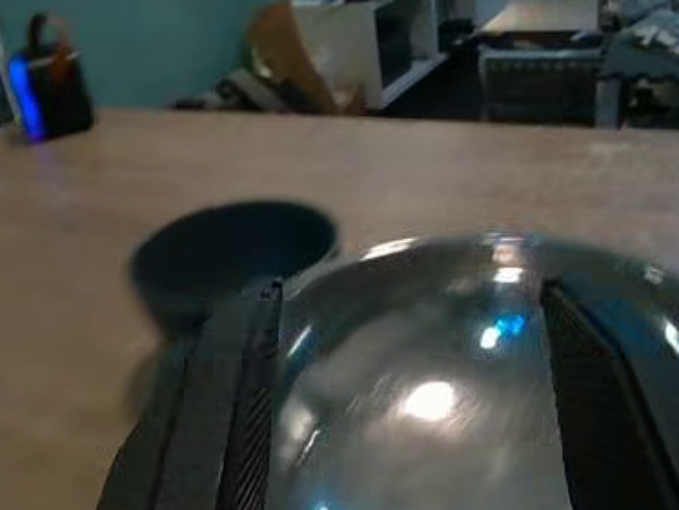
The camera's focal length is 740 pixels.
the spot at (304, 308) range from camera (cm): 28.3
the spot at (441, 252) distance from lens (cm): 29.3
range to the spot at (144, 283) (cm): 31.3
the spot at (323, 421) z distance from camera (cm): 27.8
distance between the spot at (441, 252) and the spot at (412, 357) (cm): 4.3
the spot at (341, 399) z-depth (cm): 28.4
